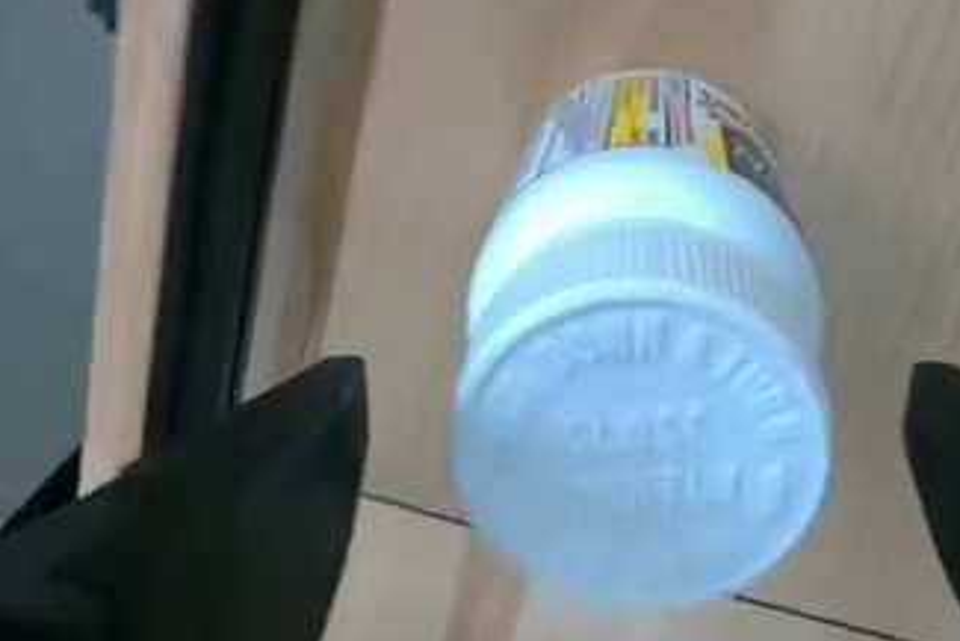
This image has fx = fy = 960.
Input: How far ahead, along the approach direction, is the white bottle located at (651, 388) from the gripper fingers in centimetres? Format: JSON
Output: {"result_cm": 1.0}
